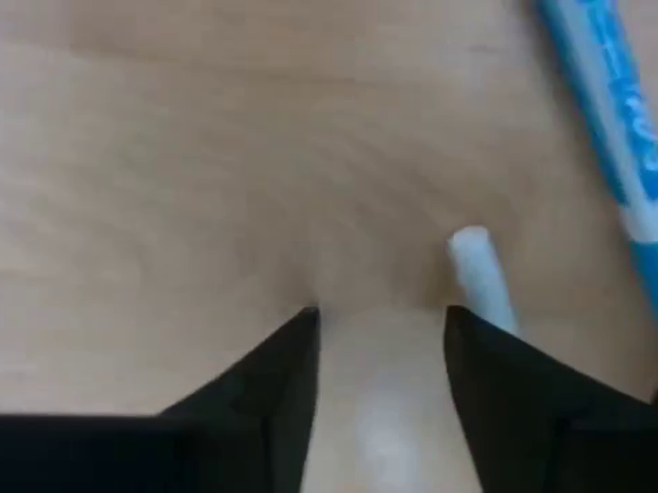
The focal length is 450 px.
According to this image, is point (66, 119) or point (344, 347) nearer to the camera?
point (66, 119)

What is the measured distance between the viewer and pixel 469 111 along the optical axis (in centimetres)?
10.2

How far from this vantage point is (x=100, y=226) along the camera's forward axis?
0.327 ft

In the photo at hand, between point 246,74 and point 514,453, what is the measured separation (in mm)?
85

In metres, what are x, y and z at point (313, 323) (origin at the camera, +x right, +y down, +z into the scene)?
(-0.003, 0.016, 0.094)

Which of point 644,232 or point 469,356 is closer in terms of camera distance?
point 469,356

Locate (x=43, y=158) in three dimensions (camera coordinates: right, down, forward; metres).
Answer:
(-0.059, -0.018, 0.092)

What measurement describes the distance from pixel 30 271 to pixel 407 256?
0.295 feet

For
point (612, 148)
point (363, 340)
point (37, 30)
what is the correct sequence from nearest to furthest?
1. point (37, 30)
2. point (612, 148)
3. point (363, 340)

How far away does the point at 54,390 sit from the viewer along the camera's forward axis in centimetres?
11.7

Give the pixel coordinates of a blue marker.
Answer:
(629,163)

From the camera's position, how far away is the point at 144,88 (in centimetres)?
8.9

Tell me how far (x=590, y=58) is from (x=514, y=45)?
0.62 inches

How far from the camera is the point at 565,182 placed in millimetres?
114

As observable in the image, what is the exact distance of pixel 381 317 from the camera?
4.85 inches

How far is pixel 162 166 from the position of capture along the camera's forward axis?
0.316 feet

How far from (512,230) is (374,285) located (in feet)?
0.129

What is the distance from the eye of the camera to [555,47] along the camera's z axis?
9.7 centimetres
